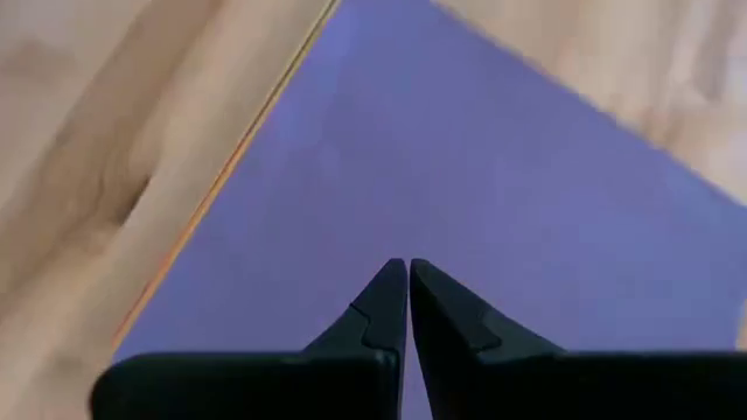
Q: How far is the purple sheet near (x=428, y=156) laterally from where the fingertips are? Reply in plain English.
A: Roughly 0.018 m to the right.
Q: How far ahead along the tool axis is the yellow strip from the TCP? Reply in plain English.
A: Still 0.041 m.
Q: left/right distance from the fingertips to the yellow strip
Reply in plain English.
A: Looks like 0.111 m to the left.
Q: 0.05 m forward along the gripper axis — would that still leave it short of the purple sheet? (Y/N)
A: Y.
